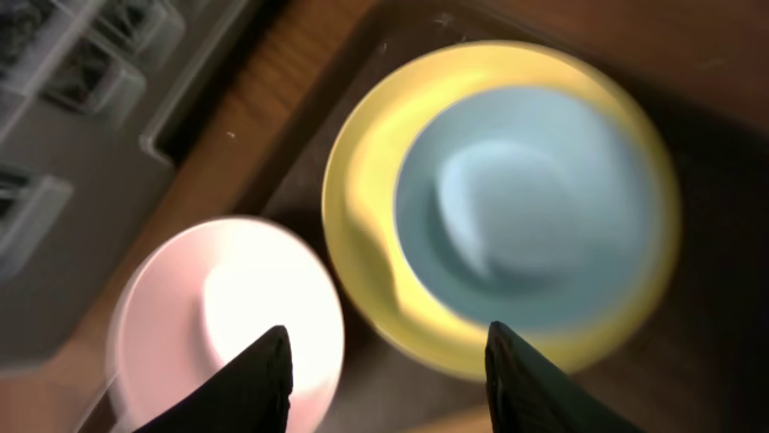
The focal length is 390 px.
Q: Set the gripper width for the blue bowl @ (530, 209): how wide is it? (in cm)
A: 14.6
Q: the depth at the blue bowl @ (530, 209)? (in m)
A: 0.232
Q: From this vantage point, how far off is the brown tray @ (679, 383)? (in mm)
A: 210
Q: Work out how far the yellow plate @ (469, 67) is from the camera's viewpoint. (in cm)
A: 24.4
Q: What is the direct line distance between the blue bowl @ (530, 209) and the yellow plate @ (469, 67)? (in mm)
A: 96
